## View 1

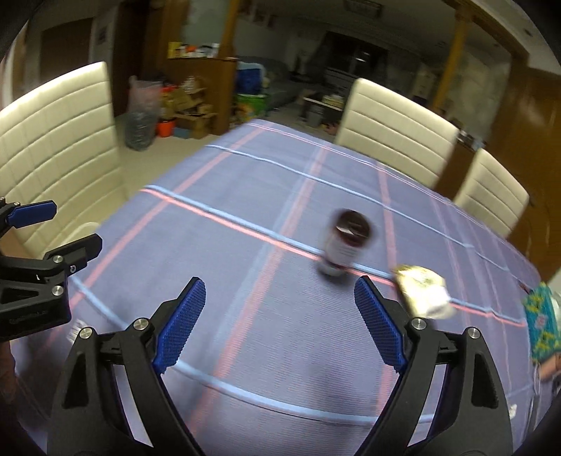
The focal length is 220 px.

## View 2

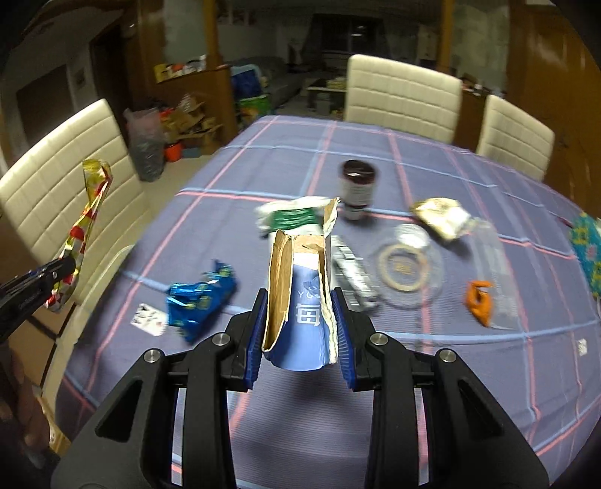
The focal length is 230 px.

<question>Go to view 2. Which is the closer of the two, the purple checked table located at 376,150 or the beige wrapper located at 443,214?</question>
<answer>The beige wrapper</answer>
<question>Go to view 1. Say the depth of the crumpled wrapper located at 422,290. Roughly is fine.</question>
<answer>Approx. 20 centimetres</answer>
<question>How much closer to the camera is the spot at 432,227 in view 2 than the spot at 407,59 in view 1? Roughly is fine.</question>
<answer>316 centimetres</answer>
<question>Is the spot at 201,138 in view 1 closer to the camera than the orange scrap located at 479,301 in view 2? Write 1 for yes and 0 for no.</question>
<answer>0</answer>
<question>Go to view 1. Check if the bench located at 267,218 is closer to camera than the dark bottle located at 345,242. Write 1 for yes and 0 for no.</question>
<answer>0</answer>
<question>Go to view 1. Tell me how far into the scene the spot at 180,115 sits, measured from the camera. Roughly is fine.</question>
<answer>Approx. 186 centimetres</answer>
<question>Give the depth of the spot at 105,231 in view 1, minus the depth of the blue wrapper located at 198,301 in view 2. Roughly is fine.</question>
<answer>3 centimetres</answer>
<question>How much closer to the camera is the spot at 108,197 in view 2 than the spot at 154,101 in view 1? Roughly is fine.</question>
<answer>115 centimetres</answer>
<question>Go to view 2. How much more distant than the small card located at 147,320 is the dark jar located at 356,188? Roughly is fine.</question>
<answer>Approx. 6 centimetres</answer>
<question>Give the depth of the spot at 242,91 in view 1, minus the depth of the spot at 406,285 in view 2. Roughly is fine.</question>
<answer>202 centimetres</answer>
